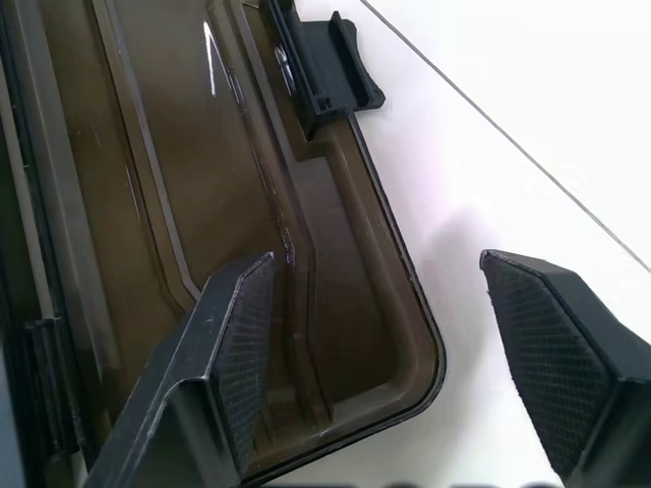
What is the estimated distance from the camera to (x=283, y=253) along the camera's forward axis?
4.45 inches

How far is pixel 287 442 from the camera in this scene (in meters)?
0.10

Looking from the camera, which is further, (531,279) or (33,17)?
(33,17)

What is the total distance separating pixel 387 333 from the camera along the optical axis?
4.35 inches

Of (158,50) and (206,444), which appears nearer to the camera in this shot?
(206,444)

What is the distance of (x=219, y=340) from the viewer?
6.4 centimetres

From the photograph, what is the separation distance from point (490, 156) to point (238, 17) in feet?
0.32

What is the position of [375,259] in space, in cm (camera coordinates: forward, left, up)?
(11.6, -1.5, -0.5)

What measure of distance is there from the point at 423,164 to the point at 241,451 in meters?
0.10

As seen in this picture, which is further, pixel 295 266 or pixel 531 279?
pixel 295 266

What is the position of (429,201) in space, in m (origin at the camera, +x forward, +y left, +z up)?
(0.132, -0.035, 0.014)

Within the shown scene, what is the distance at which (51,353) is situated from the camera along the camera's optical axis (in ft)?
0.29

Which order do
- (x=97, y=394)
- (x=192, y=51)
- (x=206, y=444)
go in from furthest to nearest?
1. (x=192, y=51)
2. (x=97, y=394)
3. (x=206, y=444)

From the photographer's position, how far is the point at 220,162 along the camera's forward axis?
11.7 cm

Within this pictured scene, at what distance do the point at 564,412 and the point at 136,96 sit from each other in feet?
0.42

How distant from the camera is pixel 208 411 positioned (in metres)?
0.06

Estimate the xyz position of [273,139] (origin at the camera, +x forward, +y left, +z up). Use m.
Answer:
(0.122, 0.015, 0.032)

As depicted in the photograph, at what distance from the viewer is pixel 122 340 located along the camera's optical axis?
0.314ft

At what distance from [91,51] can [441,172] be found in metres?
0.12

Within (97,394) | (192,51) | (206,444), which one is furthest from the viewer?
(192,51)

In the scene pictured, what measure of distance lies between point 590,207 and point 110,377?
164 mm

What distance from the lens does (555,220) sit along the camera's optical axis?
142mm
